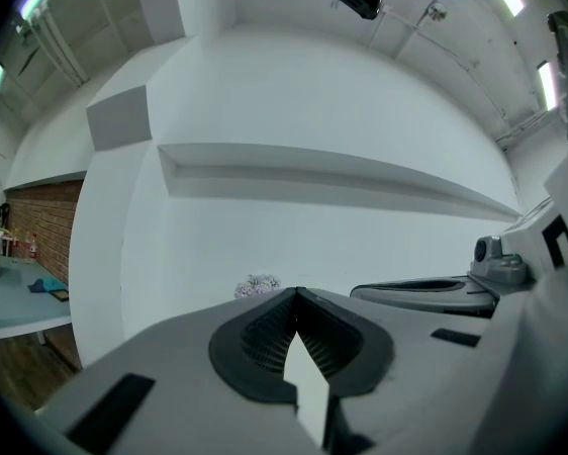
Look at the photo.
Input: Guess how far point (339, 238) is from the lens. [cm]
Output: 59.4 centimetres.
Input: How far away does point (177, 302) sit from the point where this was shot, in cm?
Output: 49.0 centimetres.
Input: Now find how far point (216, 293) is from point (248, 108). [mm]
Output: 698 millimetres.
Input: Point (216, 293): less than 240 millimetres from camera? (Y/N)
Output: N.
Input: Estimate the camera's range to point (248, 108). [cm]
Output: 47.6 centimetres.
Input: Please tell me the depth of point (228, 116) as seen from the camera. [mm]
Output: 465 millimetres.
